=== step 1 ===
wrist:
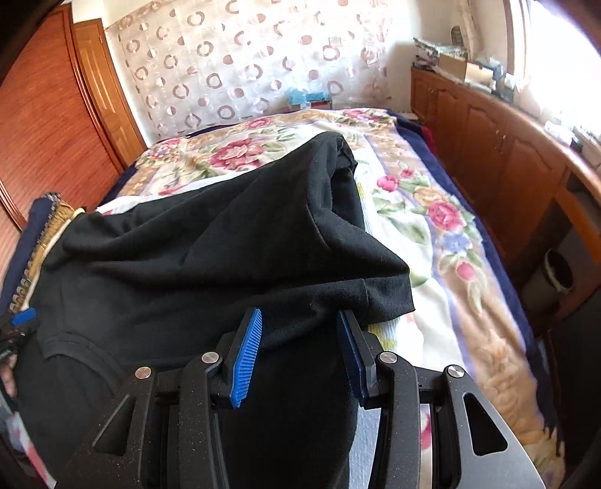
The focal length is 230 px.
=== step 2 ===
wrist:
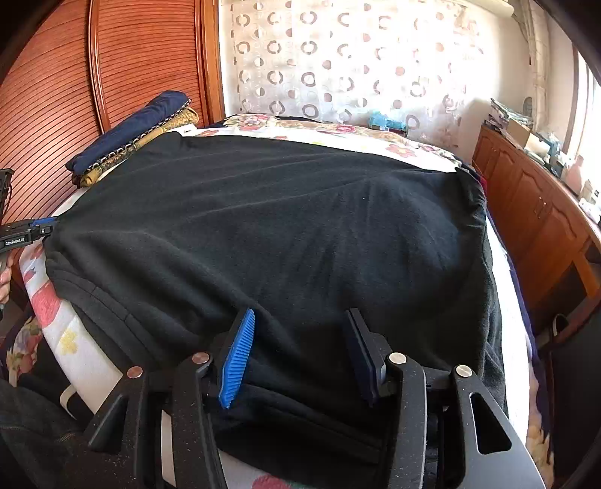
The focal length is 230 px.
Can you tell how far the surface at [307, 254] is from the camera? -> 148 millimetres.
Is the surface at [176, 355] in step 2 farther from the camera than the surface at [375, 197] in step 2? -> no
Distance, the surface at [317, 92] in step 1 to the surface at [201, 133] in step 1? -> I get 900 millimetres.
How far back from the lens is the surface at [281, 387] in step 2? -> Roughly 99 millimetres.
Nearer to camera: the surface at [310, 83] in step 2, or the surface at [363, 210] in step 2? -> The surface at [363, 210] in step 2 sits closer.
